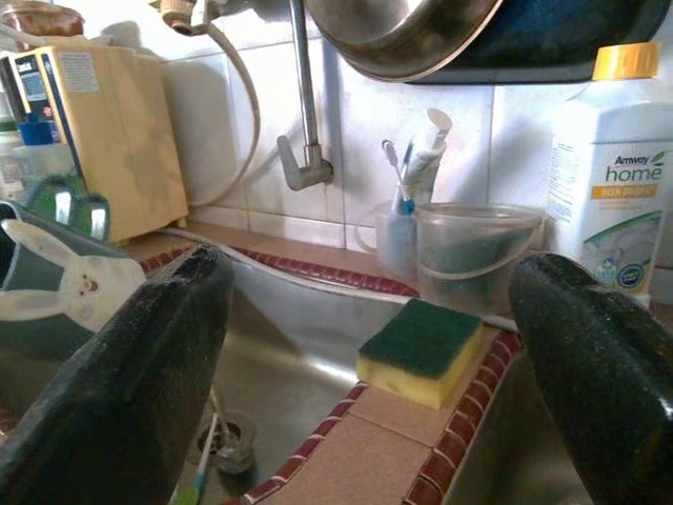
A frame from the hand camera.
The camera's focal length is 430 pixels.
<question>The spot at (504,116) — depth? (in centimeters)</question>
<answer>About 42.3 centimeters</answer>
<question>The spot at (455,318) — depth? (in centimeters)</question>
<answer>About 34.6 centimeters</answer>
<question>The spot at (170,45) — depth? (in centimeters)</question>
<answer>About 66.4 centimeters</answer>
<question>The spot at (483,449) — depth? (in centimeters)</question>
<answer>About 29.4 centimeters</answer>
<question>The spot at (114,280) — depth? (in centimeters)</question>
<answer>About 25.1 centimeters</answer>
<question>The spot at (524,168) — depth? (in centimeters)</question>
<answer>About 42.7 centimeters</answer>
